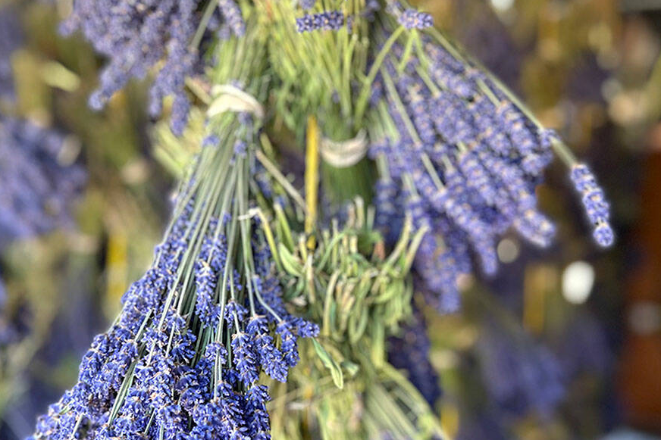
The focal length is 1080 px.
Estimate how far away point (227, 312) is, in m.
0.730
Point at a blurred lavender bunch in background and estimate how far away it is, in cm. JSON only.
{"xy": [459, 161], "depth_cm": 80.9}
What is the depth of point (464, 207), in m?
0.801
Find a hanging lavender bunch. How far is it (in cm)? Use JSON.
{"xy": [183, 381], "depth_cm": 69.5}
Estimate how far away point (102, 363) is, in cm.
71.5
